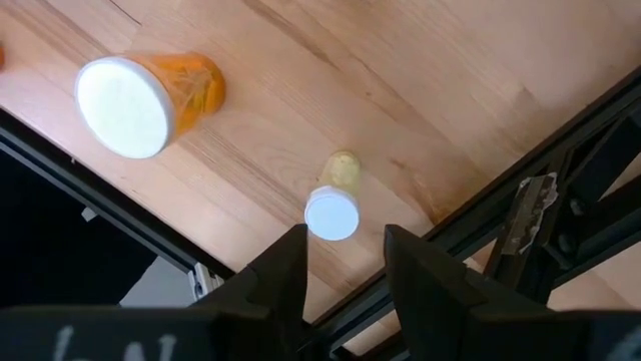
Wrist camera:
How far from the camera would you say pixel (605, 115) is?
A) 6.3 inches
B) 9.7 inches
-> A)
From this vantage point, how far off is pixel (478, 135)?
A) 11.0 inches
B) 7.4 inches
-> B)
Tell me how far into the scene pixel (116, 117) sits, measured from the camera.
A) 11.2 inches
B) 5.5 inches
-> B)
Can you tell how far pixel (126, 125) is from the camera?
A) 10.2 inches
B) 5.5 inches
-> B)
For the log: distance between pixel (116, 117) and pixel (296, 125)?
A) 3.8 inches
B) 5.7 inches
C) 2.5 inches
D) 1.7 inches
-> A)
